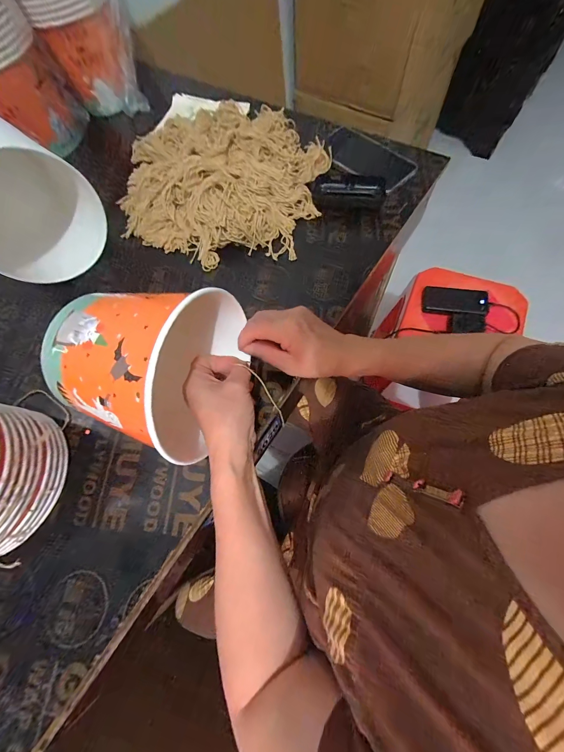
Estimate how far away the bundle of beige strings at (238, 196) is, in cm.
44.1
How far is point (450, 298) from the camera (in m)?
0.729
